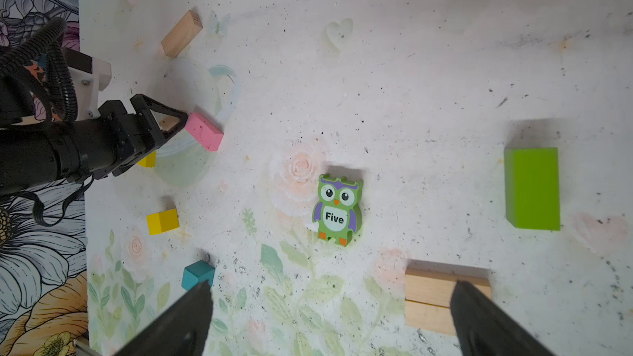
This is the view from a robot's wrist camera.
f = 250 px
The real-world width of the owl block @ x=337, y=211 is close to 5.3 centimetres.
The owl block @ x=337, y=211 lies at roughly 27.2 centimetres from the camera.
